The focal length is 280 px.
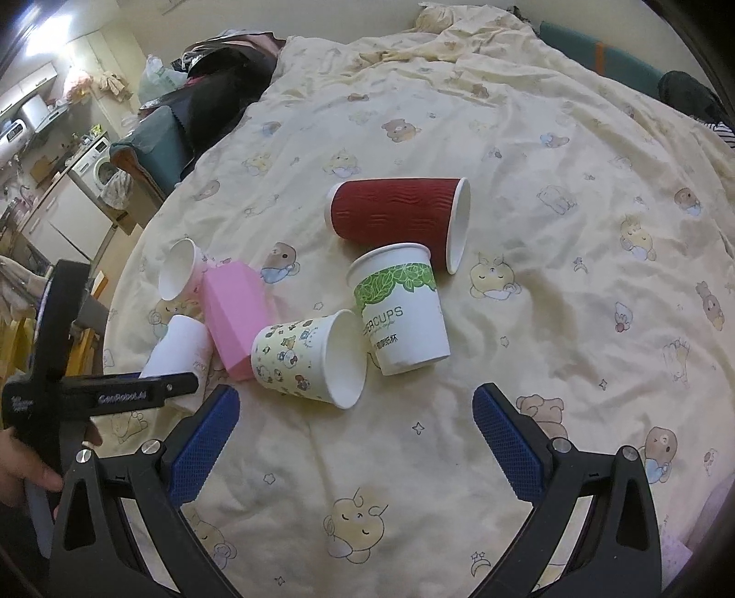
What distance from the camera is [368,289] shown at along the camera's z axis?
0.198 meters

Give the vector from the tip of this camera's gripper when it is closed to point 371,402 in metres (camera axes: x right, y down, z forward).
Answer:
(0.012, 0.039, 0.082)

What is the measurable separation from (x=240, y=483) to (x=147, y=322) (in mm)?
233

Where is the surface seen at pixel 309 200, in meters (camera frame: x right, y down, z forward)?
(-0.059, -0.136, 0.347)

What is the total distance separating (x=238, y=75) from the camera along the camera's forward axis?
70.8 cm

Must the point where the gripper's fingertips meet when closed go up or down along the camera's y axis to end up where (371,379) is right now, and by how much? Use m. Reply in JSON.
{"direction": "down", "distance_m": 0.022}

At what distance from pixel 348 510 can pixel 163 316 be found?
0.302 m

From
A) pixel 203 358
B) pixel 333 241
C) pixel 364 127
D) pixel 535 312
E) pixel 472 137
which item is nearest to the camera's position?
pixel 535 312

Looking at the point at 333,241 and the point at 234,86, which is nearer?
the point at 333,241

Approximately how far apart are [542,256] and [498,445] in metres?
0.218

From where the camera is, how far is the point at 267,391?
0.235m

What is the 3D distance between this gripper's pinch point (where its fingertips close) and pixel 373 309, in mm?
75

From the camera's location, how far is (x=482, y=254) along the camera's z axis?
0.256 m

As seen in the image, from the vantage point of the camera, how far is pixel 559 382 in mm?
176

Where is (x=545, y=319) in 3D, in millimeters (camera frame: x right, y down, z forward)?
(164, 12, 204)

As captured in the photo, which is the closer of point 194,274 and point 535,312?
point 535,312

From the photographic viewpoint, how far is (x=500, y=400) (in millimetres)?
90

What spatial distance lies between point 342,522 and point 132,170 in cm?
65.2

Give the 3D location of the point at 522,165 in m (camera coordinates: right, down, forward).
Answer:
(0.211, -0.177, 0.281)

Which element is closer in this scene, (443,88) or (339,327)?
(339,327)

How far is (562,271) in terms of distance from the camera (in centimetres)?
21.3

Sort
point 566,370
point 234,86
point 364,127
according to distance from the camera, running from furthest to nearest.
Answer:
point 234,86 → point 364,127 → point 566,370

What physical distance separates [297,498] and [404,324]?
0.154 meters

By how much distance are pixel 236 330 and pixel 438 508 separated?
0.206 meters

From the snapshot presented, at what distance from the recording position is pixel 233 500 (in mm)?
176

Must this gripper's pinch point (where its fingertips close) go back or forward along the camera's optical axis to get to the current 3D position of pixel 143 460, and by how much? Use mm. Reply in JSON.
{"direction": "back", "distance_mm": 74}

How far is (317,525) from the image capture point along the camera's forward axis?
162mm
